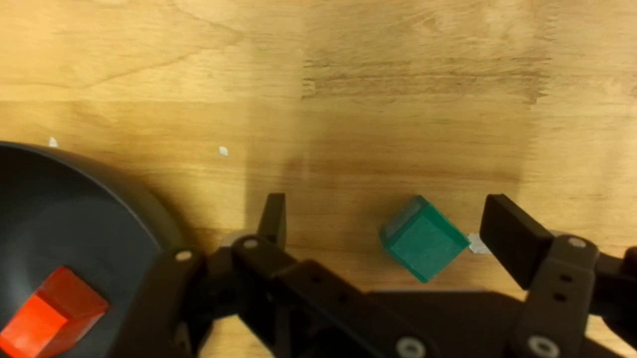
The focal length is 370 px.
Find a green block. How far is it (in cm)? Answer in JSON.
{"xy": [425, 244], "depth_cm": 19.5}
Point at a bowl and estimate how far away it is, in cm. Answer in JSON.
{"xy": [94, 219], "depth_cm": 23.0}
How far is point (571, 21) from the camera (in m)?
0.20
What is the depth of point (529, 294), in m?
0.09
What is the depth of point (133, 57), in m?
0.21
